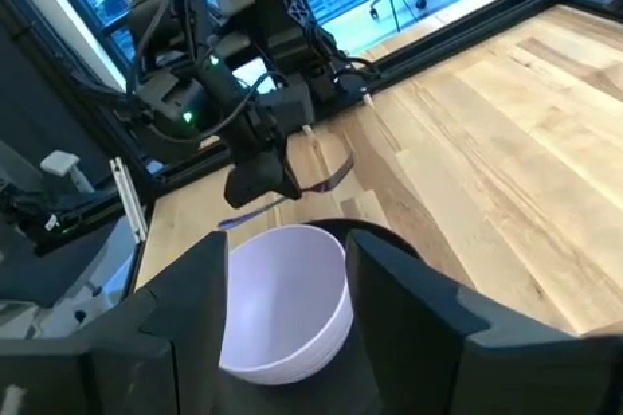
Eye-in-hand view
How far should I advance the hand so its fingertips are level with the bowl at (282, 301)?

The gripper's remaining advance to be level with the bowl at (282, 301) is 10 in.

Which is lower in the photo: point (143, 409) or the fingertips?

Point (143, 409) is lower in the photo.

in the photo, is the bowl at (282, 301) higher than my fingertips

No.

